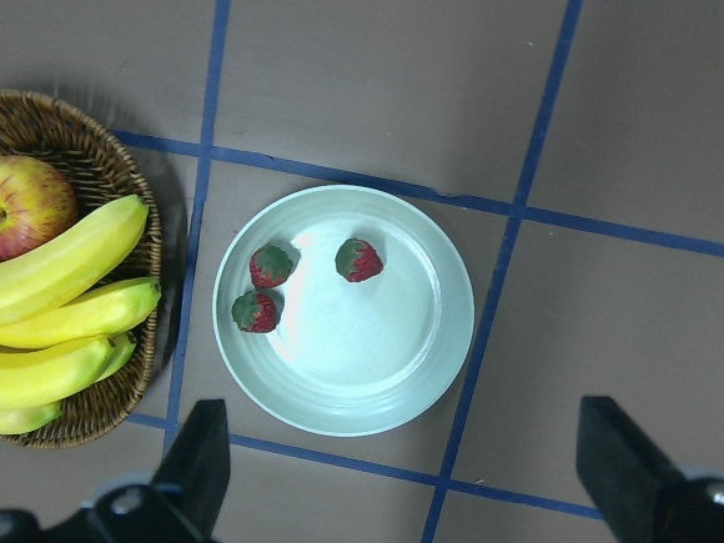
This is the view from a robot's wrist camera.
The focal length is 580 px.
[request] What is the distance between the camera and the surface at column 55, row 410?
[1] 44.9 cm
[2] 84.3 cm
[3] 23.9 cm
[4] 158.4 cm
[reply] 1
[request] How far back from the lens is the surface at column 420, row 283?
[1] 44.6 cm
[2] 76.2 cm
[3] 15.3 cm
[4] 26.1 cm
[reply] 1
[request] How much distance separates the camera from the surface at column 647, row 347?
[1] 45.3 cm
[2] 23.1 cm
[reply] 1
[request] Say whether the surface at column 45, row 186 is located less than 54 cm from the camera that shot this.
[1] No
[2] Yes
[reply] 2
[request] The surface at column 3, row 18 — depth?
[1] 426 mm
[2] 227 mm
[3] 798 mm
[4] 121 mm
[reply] 1
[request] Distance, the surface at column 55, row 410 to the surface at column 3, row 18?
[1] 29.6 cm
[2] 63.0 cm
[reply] 1
